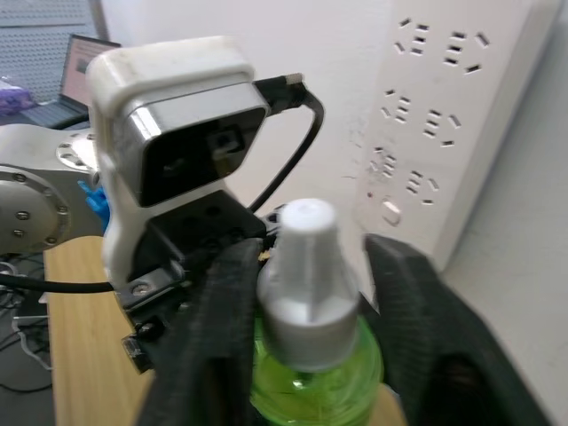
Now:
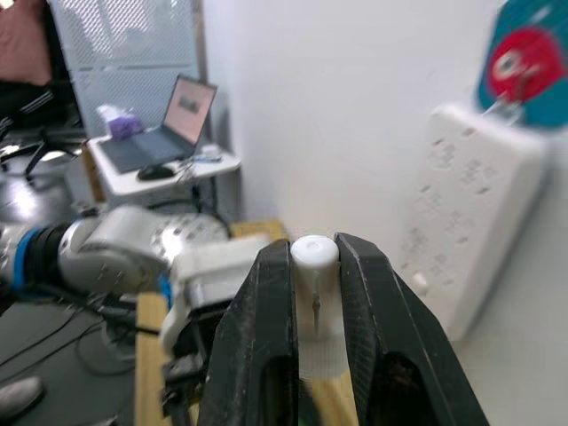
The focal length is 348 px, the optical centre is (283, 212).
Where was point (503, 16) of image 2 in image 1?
out of view
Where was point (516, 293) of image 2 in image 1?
[507, 202]
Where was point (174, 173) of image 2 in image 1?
hidden
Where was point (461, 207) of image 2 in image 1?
[441, 100]
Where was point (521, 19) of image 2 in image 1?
out of view
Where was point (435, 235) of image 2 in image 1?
[408, 147]
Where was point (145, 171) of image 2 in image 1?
hidden
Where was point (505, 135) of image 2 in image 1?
out of view
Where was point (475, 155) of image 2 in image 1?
[457, 25]
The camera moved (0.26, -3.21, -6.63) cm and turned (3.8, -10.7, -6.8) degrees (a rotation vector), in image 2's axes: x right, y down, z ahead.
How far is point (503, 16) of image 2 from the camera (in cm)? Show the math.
In image 1: out of view, so can't triangulate
Depth by eye: about 21.7 cm
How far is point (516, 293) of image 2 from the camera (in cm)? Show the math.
In image 1: (507, 202)
Lens distortion: small
With the camera's turn undone = (507, 202) rotated by (-3.8, 10.7, 6.8) degrees = (612, 261)
Shift in x = 612 - 516 = 96 px
Pixels from centre = 612 - 283 = 329 px
Depth = (focal length * move right - pixels from centre * move ahead) / shift = (348 * 0.26 - 329 * (-6.63)) / 96 = (90.48 - (-2181.27)) / 96 = 2271.75 / 96 = 23.7 cm
